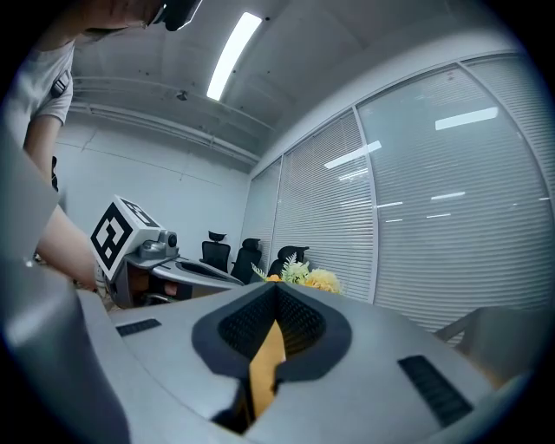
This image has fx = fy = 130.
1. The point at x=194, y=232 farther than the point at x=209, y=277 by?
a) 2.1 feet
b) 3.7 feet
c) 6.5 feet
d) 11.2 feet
c
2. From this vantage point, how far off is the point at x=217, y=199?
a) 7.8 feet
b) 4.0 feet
a
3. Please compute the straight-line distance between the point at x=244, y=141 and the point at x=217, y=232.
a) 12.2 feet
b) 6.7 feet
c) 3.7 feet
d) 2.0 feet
b
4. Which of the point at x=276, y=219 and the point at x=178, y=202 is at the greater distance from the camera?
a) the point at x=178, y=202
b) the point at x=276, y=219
a
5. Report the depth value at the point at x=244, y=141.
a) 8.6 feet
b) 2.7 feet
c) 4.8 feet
a
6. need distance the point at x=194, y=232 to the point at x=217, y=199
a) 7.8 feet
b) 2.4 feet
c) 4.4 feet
b
